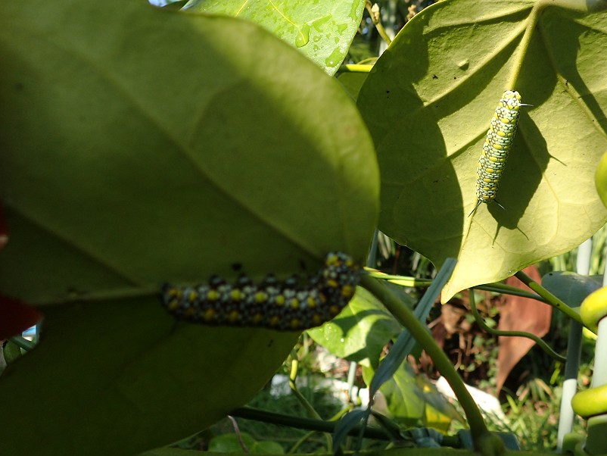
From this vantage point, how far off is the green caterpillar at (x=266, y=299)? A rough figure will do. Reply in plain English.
Roughly 13 centimeters from the viewpoint.
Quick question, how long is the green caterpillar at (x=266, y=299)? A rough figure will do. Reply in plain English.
3 centimeters or so.
